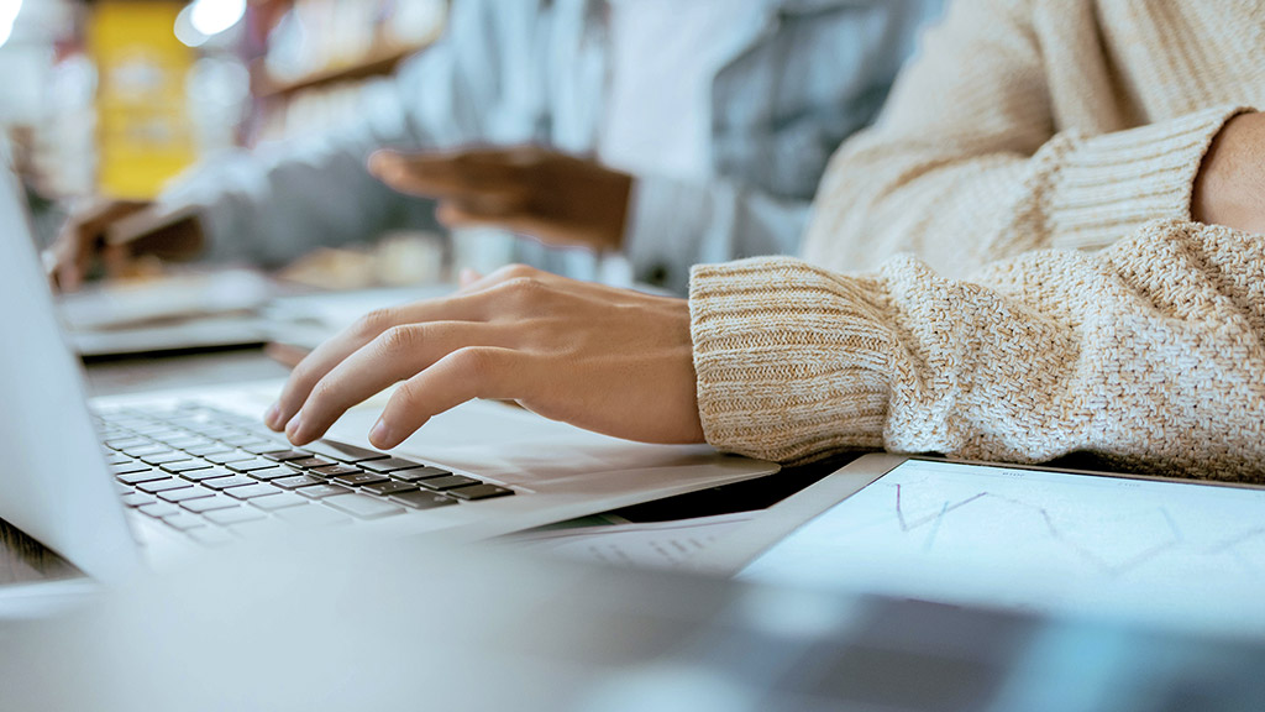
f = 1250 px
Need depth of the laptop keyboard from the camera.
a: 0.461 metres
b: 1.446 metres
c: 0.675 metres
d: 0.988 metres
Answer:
a
